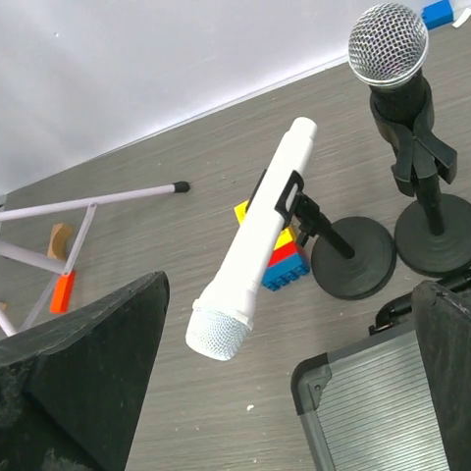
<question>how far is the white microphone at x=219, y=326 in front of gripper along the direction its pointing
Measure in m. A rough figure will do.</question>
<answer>0.06 m.</answer>
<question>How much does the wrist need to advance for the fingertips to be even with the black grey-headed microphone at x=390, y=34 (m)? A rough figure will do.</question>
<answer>0.18 m.</answer>
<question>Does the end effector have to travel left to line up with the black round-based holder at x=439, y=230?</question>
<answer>No.</answer>
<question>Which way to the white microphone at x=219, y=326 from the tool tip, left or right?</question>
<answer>Left.</answer>
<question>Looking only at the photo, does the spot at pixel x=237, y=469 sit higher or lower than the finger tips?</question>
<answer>Lower.</answer>
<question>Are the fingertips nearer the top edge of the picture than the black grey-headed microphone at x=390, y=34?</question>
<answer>No.</answer>
